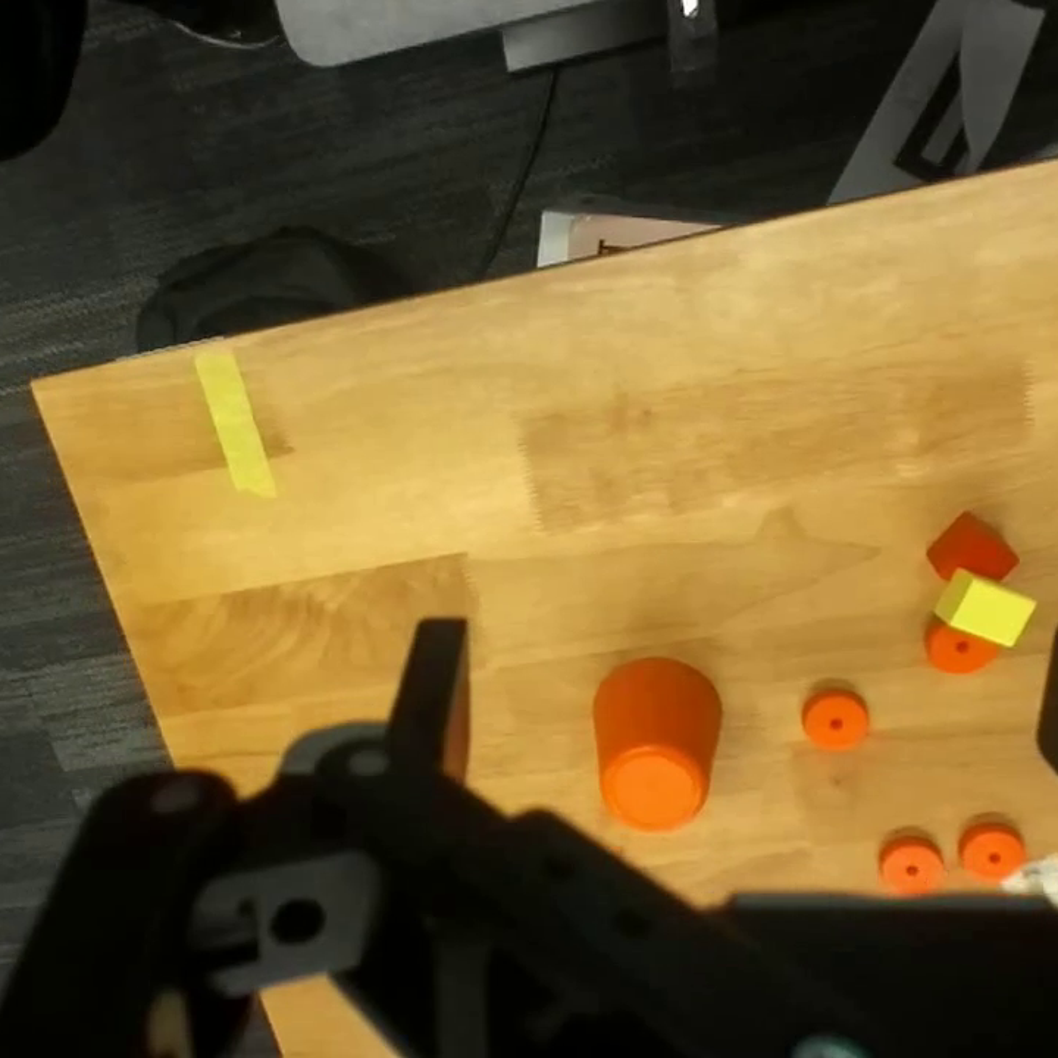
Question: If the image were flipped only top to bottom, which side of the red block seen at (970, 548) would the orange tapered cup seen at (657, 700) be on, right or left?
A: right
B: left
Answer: B

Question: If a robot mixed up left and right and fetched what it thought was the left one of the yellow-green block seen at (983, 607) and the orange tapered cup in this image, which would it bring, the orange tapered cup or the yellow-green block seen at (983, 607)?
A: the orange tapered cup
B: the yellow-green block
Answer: B

